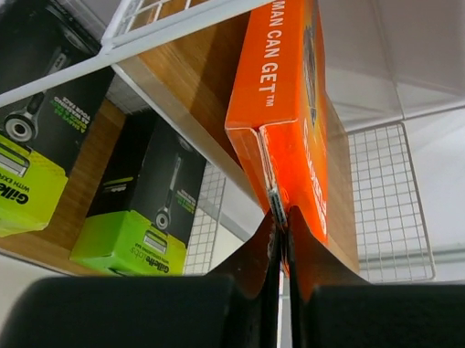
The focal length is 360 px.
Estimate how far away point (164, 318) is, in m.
0.03
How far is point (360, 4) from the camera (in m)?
0.31
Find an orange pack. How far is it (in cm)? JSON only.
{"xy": [275, 120], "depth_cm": 11.3}
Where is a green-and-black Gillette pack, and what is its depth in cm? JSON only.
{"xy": [139, 222], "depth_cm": 34.6}
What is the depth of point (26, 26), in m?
0.27
